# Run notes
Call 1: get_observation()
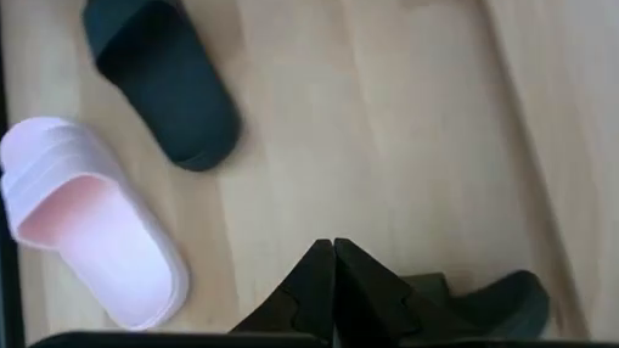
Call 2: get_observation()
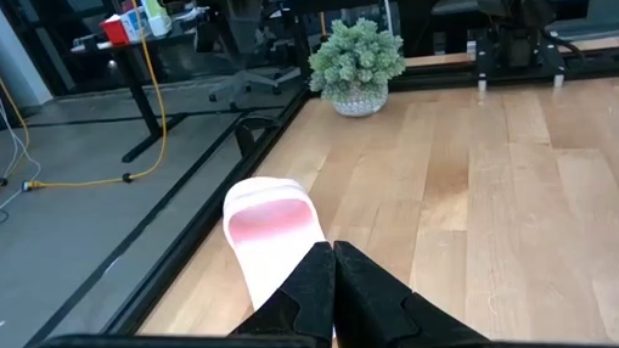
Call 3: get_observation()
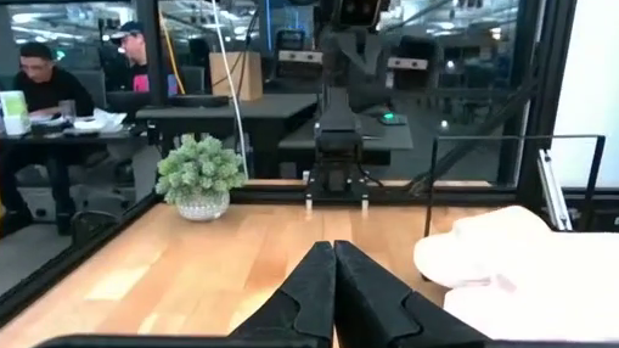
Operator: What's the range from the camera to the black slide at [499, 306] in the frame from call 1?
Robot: Its depth is about 236 mm.
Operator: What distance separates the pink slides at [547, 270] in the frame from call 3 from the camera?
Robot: 318 mm.
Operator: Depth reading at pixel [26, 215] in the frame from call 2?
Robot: Somewhere near 2517 mm.
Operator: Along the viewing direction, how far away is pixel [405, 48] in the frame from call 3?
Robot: Estimated at 468 mm.
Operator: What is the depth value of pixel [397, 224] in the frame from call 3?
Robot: Pixel [397, 224] in the frame from call 3 sits about 678 mm away.
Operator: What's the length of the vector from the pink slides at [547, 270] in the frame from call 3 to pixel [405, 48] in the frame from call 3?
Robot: I get 280 mm.
